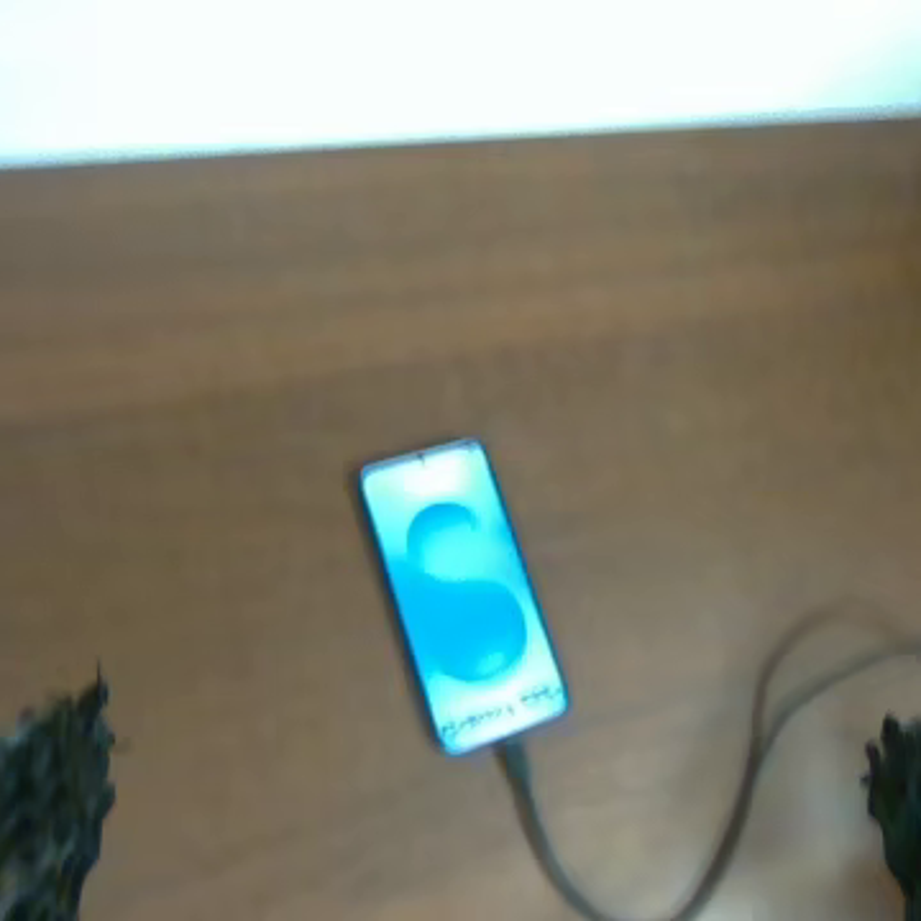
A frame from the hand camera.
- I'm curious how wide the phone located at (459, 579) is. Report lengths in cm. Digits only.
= 7.4
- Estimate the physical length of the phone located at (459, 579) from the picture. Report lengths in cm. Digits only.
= 16.1
